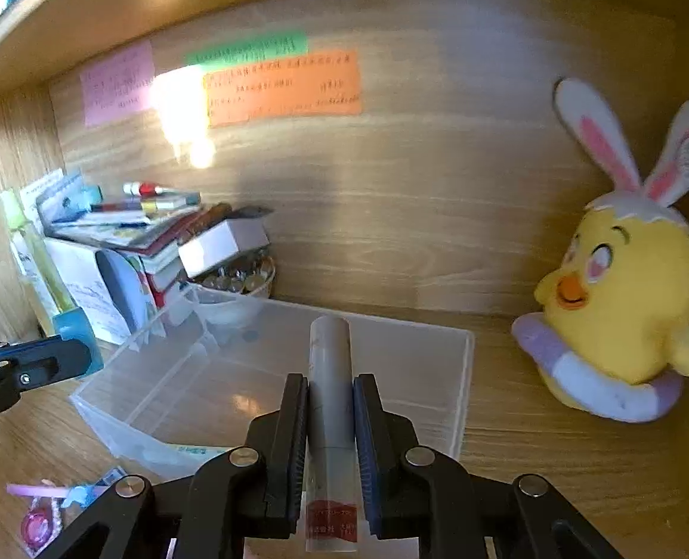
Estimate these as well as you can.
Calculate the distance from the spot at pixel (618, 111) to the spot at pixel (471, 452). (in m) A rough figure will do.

around 0.33 m

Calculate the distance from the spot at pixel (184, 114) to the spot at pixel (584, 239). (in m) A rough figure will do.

around 0.42 m

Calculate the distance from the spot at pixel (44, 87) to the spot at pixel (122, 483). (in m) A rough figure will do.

around 0.61 m

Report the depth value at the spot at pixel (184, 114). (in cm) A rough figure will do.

around 37 cm

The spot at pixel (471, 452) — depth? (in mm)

around 246 mm

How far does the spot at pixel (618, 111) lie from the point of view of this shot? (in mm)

around 244 mm

